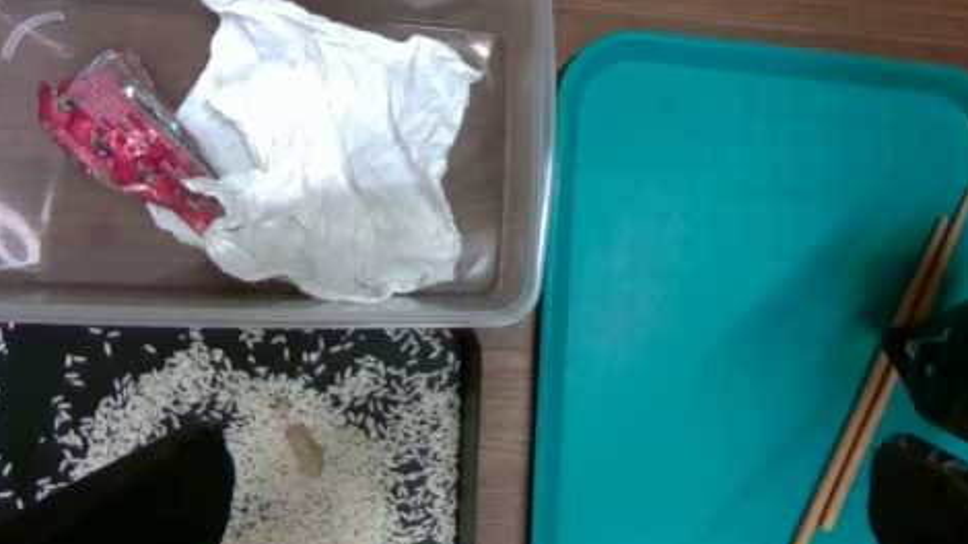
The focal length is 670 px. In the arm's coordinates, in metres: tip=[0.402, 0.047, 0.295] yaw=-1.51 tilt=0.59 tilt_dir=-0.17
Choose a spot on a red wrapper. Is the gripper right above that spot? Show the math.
Red wrapper: at (110, 124)
Where the gripper would land: (474, 341)
Offset right in the picture ≈ -0.191 m
Offset up in the picture ≈ 0.112 m
Picture right, in the arm's axes = (cos(yaw), sin(yaw)) = (cos(-1.51), sin(-1.51)) = (0.061, -0.998)
Picture up, in the arm's axes = (-sin(yaw), cos(yaw)) = (0.998, 0.061)
Move = offset right · picture right + offset up · picture up = -0.191 · (0.061, -0.998) + 0.112 · (0.998, 0.061) = (0.100, 0.197) m
Goal = tip + move = (0.402, 0.047) + (0.100, 0.197) = (0.502, 0.244) m
Distance to move = √(0.100² + 0.197²) = 0.221 m
Lined up (within 0.02 m)? 0.221 ≥ 0.02, so no
